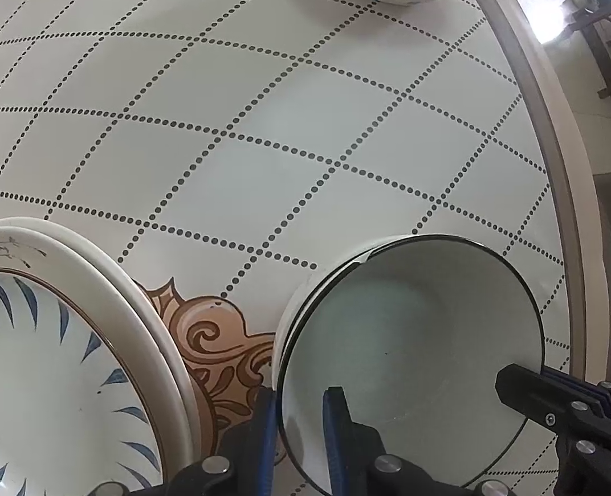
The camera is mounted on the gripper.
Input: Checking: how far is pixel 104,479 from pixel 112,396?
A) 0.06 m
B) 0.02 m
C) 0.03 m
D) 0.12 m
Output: A
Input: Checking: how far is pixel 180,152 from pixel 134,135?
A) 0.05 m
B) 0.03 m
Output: B
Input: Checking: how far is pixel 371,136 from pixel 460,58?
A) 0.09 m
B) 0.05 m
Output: A
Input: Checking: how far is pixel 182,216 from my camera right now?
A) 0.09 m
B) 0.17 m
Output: B
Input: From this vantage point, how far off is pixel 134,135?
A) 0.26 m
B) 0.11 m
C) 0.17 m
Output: C
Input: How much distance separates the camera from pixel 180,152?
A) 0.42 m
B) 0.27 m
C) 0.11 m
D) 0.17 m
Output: D
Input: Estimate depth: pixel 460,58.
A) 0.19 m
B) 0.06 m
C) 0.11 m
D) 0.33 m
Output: A
